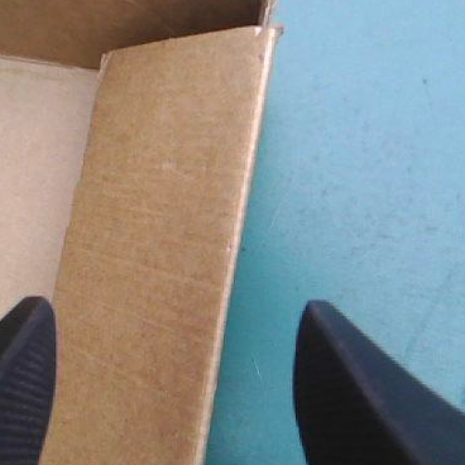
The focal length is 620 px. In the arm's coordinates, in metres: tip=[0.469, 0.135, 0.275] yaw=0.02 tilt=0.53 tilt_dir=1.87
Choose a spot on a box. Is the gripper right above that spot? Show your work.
Box: pixel (36, 114)
Spot straight below the gripper: (205, 319)
Gap right in the picture ≈ -0.099 m
Gap up in the picture ≈ 0.094 m
Picture right, in the arm's axes = (cos(yaw), sin(yaw)) = (cos(0.02), sin(0.02)) = (1.000, 0.020)
Picture up, in the arm's axes = (-sin(yaw), cos(yaw)) = (-0.020, 1.000)
Move = gap right · picture right + gap up · picture up = -0.099 · (1.000, 0.020) + 0.094 · (-0.020, 1.000) = (-0.101, 0.092) m
Target = tip + move = (0.469, 0.135) + (-0.101, 0.092) = (0.368, 0.227) m
Distance to move = √((-0.101)² + 0.092²) = 0.137 m
Lined up (within 0.02 m)? 0.137 ≥ 0.02, so no
